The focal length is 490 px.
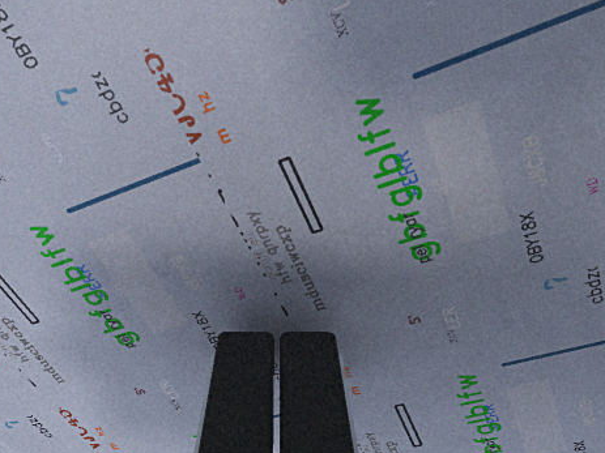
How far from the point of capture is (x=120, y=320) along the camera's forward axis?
99mm

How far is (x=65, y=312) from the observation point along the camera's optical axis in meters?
0.098

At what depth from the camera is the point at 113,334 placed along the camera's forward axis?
10.1 centimetres

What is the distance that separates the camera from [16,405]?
0.114 meters

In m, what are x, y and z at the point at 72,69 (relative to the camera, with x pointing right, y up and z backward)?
(-0.035, 0.024, -0.072)

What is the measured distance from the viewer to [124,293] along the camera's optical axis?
0.311ft

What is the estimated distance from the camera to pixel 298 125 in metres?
0.075

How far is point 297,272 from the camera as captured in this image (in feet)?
0.297

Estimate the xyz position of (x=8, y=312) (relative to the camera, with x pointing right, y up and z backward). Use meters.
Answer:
(-0.061, -0.018, -0.099)

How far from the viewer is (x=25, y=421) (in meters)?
0.117

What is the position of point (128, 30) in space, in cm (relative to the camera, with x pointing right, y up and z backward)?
(-2.5, 2.8, -6.8)

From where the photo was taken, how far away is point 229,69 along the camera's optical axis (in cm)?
7.1
